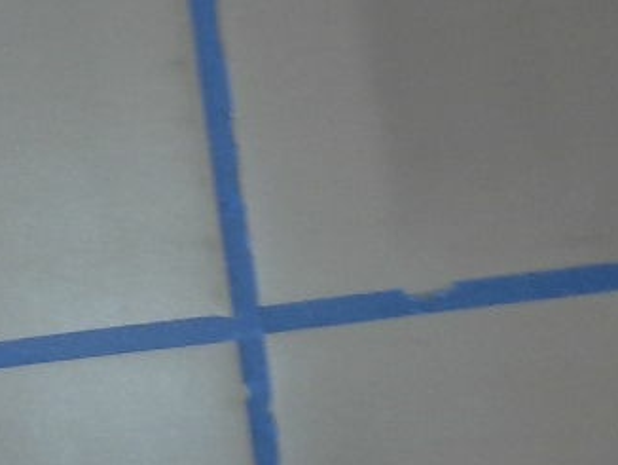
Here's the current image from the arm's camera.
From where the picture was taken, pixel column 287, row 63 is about 289 mm away.
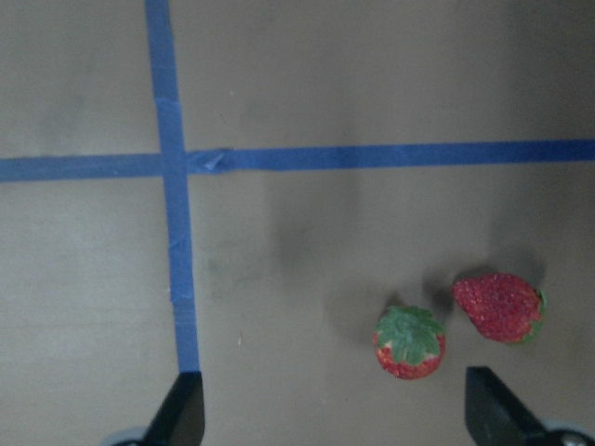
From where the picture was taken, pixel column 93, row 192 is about 182 mm away.
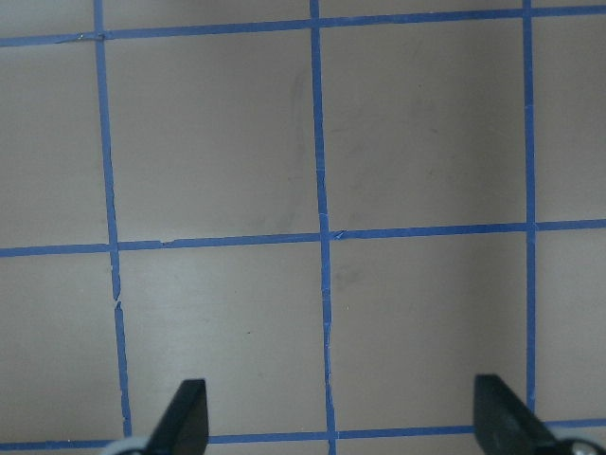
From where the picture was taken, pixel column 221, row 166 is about 497 mm away.
